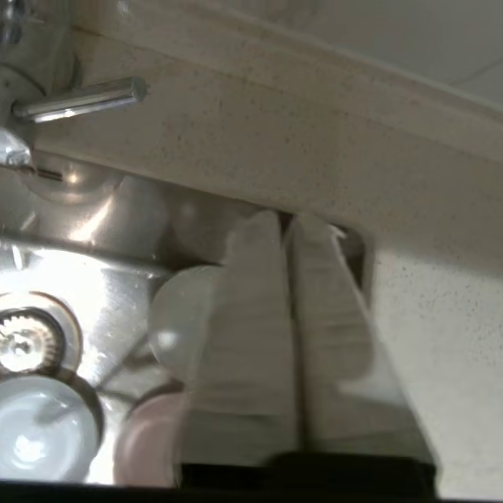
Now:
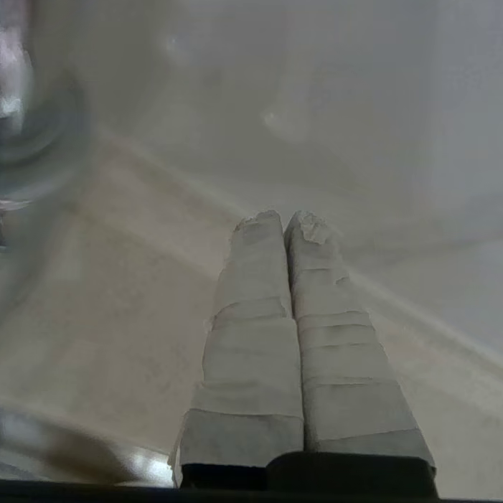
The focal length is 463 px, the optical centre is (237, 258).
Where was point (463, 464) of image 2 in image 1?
[433, 184]
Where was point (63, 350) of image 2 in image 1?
[104, 120]
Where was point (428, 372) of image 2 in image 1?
[390, 114]
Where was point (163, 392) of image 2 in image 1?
[176, 142]
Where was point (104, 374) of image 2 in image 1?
[133, 133]
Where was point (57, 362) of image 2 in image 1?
[102, 128]
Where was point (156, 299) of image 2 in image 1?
[158, 83]
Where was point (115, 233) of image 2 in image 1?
[120, 41]
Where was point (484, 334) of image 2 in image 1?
[414, 58]
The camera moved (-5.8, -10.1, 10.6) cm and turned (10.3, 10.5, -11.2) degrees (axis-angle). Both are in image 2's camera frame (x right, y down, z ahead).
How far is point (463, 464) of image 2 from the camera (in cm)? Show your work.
Match in image 1: (433, 184)
Lens distortion: small
Corrected for the turn = (433, 184) rotated by (-10.3, -10.5, 11.2) degrees = (341, 298)
Parallax in y = 298 - 464 = -166 px
Pixels from centre = 298 - 258 = 40 px
Depth = (focal length * move down - pixels from centre * move ahead) / parallax = (463 * (-10.1) - 40 * 10.6) / (-166) = (-4676.3 - 424) / (-166) = -5100.3 / (-166) = 30.7 cm
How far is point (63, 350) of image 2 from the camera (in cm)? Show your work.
Match in image 1: (104, 120)
Lens distortion: small
Corrected for the turn = (104, 120) rotated by (-10.3, -10.5, 11.2) degrees = (37, 169)
Parallax in y = 169 - 350 = -181 px
Pixels from centre = 169 - 258 = -89 px
Depth = (focal length * move down - pixels from centre * move ahead) / parallax = (463 * (-10.1) - (-89) * 10.6) / (-181) = (-4676.3 - (-943.4)) / (-181) = -3732.9 / (-181) = 20.6 cm
